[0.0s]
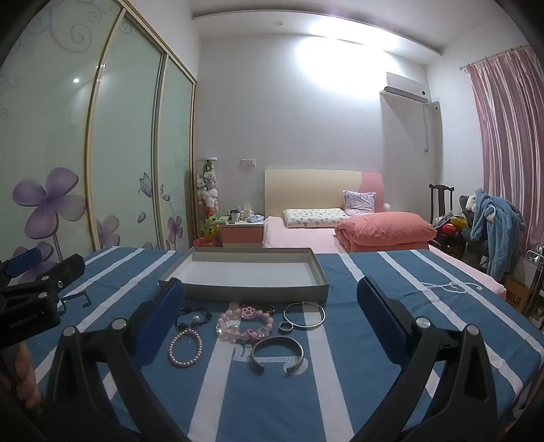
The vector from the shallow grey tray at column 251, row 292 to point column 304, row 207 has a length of 6.9 feet.
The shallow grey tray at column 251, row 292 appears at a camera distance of 1.1 feet.
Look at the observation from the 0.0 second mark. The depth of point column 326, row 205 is 7.8 feet.
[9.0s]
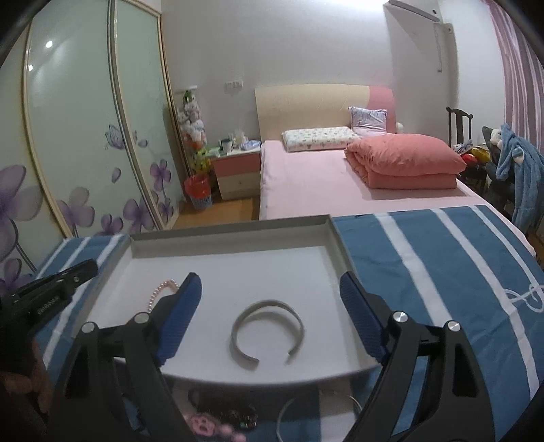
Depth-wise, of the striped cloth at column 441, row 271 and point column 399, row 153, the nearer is the striped cloth at column 441, row 271.
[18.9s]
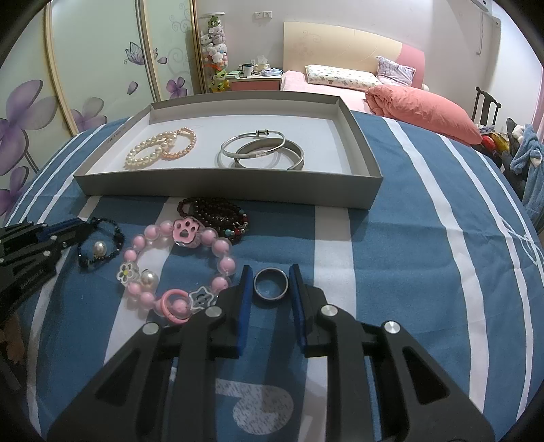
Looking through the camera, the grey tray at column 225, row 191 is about 0.5 feet away.
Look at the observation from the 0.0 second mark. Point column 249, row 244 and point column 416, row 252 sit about 5.9 feet from each other.
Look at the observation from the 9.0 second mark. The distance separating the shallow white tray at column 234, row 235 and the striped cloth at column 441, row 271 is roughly 1.0 feet.
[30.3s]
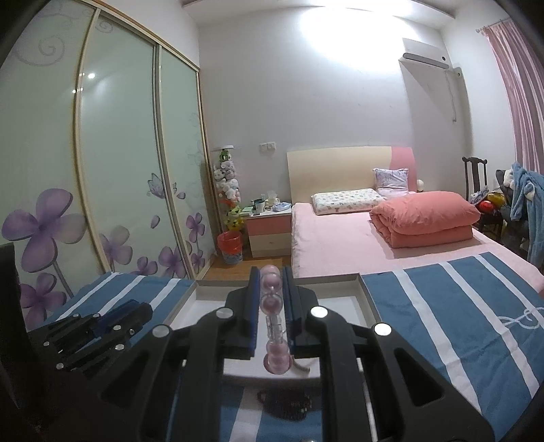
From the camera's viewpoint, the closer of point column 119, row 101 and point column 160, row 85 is point column 119, row 101.
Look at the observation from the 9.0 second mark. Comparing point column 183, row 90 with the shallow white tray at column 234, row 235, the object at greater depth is point column 183, row 90.
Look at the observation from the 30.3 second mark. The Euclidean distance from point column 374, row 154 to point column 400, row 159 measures 1.1 feet.
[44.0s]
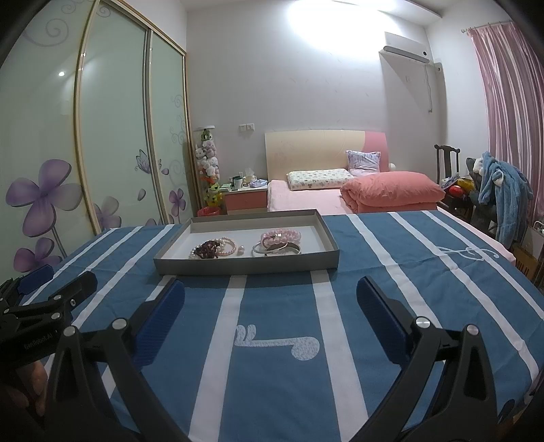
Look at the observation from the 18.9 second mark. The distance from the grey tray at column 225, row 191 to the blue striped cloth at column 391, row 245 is 0.4 feet.
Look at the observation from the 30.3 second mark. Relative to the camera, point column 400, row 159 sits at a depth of 6.3 feet.
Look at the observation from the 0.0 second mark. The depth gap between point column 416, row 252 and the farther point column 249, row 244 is 5.4 feet.
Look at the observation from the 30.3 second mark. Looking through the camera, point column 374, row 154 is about 6.4 feet away.
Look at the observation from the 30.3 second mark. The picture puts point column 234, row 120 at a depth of 6.9 feet.
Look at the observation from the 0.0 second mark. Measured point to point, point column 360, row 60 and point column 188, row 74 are 7.5 feet apart.
